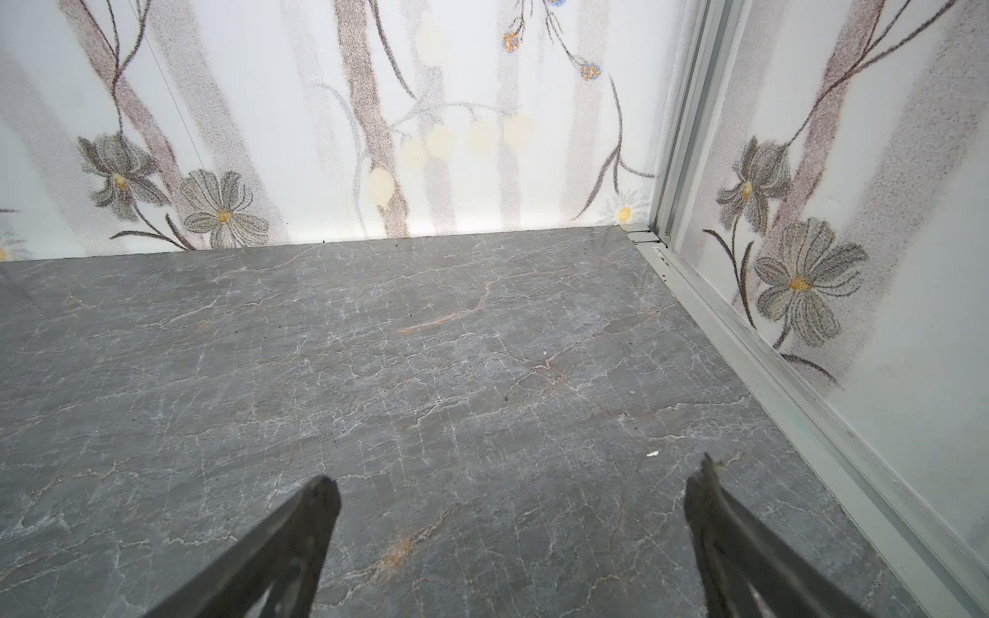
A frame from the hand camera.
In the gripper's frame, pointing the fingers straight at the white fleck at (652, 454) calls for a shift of 9.3 cm to the right and 9.5 cm down.
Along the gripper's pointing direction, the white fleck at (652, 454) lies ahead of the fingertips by 9.2 cm.
